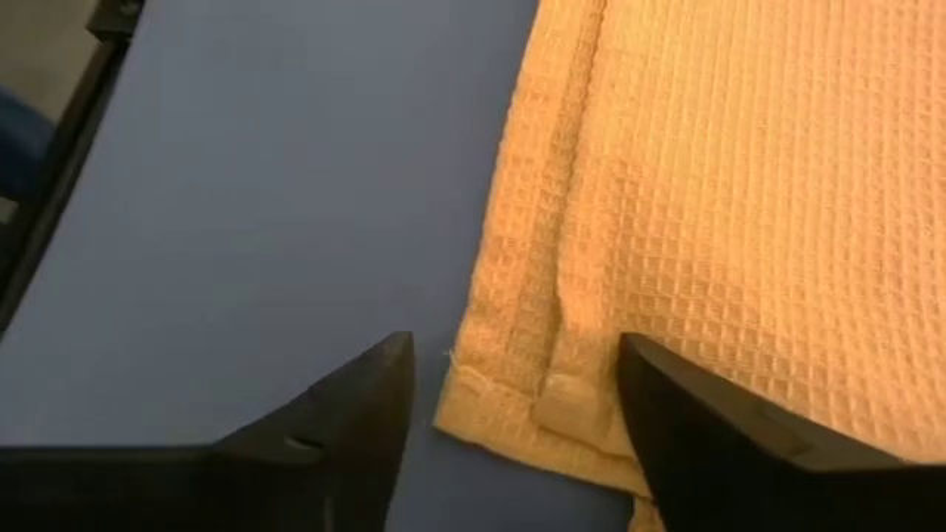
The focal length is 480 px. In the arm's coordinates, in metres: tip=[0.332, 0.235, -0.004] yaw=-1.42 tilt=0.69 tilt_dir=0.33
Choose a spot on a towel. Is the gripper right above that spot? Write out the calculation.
Towel: at (710, 192)
Spot straight below the gripper: (521, 349)
Error right in the image ≈ 0.046 m
Error up in the image ≈ 0.036 m
Image right, in the arm's axes = (cos(yaw), sin(yaw)) = (cos(-1.42), sin(-1.42)) = (0.150, -0.989)
Image up, in the arm's axes = (-sin(yaw), cos(yaw)) = (0.989, 0.150)
Move = error right × image right + error up × image up = 0.046 × (0.150, -0.989) + 0.036 × (0.989, 0.150) = (0.043, -0.040) m
New position = tip + move = (0.332, 0.235) + (0.043, -0.040) = (0.375, 0.195) m
Length of the move = √(0.043² + (-0.040)²) = 0.059 m
Lined up (within 0.02 m)? 0.059 ≥ 0.02, so no
